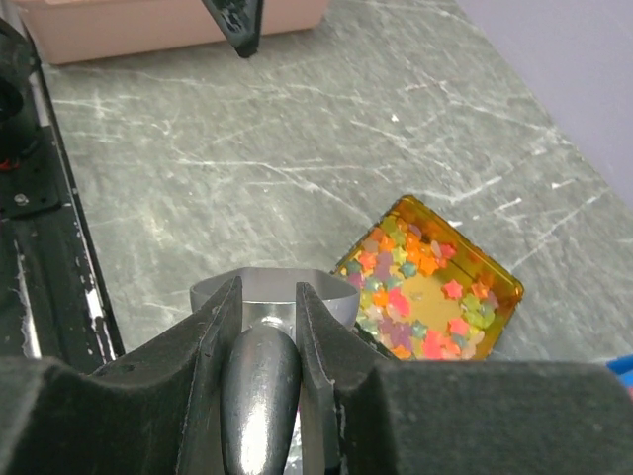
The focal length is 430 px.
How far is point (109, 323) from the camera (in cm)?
42.5
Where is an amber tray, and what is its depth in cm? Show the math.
Location: (441, 296)
Opposite edges: (361, 240), (493, 347)
Size in pixels = sqrt((493 - 361)^2 + (347 - 240)^2) = 170 px
True size ≈ 18.0 cm
Distance = focal length * true size / size in pixels = 430 * 18.0 / 170 = 45.5 cm
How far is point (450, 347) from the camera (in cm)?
46.3
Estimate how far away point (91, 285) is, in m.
0.437
